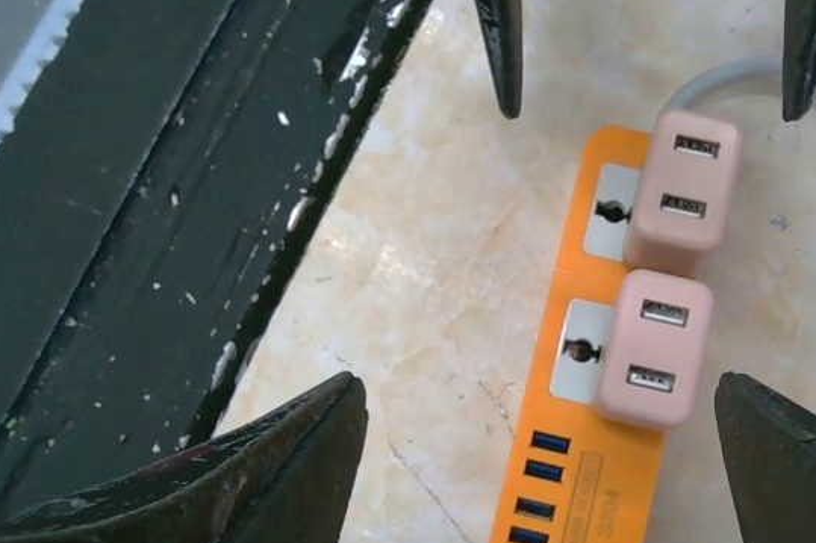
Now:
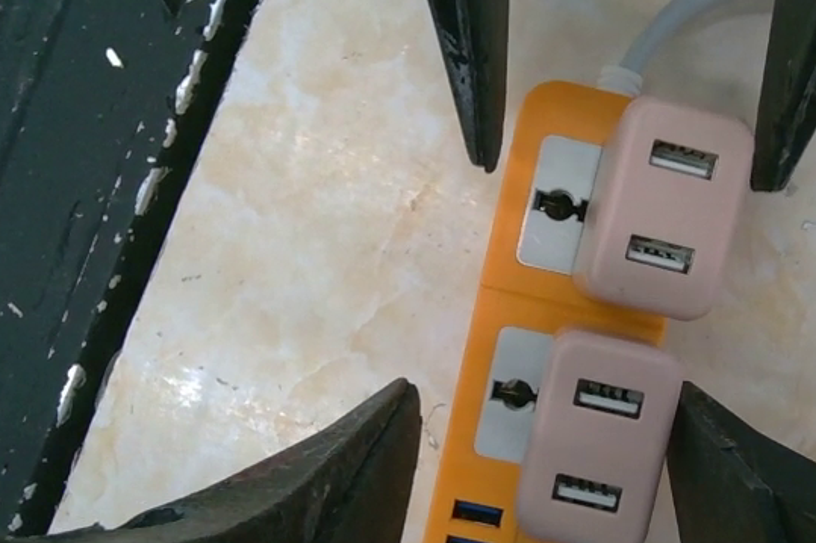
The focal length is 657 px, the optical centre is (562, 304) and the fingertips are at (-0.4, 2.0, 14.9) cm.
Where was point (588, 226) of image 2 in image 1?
[632, 219]
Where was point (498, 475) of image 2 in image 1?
[568, 412]
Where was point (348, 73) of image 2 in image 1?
[453, 133]
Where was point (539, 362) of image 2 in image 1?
[598, 323]
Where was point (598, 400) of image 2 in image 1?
[657, 315]
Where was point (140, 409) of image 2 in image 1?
[275, 379]
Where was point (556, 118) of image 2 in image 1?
[609, 152]
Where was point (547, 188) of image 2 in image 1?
[604, 199]
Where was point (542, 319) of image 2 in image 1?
[601, 293]
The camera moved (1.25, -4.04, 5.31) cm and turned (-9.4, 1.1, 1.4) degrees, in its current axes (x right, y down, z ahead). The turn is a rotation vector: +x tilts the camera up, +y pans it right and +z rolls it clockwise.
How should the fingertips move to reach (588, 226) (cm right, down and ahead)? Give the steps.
Same point in image 1: (632, 219)
Lens distortion: small
Corrected for the turn = (632, 219) rotated by (9.4, -1.1, -1.4) degrees = (618, 105)
Shift in y = 105 - 226 = -121 px
Pixels from centre = 105 - 304 = -199 px
Depth = (focal length · move down - pixels from centre · move ahead) / shift = (657 · (-4.04) - (-199) · 5.31) / (-121) = (-2654.28 - (-1056.69)) / (-121) = -1597.59 / (-121) = 13.2 cm
Right of the camera = (x - centre x) · depth / focal length = (588 - 562) · 13.2 / 657 = 0.5 cm
Down from the camera = (y - centre y) · depth / focal length = (226 - 304) · 13.2 / 657 = -1.6 cm
From the fingertips = (right, down, depth) - fingertips = (0.5, -1.6, 13.2) - (-0.4, 2.0, 14.9) = (0.9, -3.6, -1.7) cm
Between the fingers? no
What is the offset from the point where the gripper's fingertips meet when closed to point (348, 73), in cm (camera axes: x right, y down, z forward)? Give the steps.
Same point in image 1: (453, 133)
Lens distortion: small
Corrected for the turn = (453, 133) rotated by (9.4, -1.1, -1.4) degrees = (427, 14)
Shift in x = 427 - 348 = 79 px
Pixels from centre = 427 - 562 = -135 px
Depth = (focal length · move right - pixels from centre · move ahead) / shift = (657 · 1.25 - (-135) · 5.31) / 79 = (821.25 - (-716.85)) / 79 = 1538.1 / 79 = 19.5 cm
Right of the camera = (x - centre x) · depth / focal length = (348 - 562) · 19.5 / 657 = -6.4 cm
Down from the camera = (y - centre y) · depth / focal length = (73 - 304) · 19.5 / 657 = -6.9 cm
From the fingertips = (right, down, depth) - fingertips = (-6.4, -6.9, 19.5) - (-0.4, 2.0, 14.9) = (-6.0, -8.9, 4.6) cm
Between the fingers? no
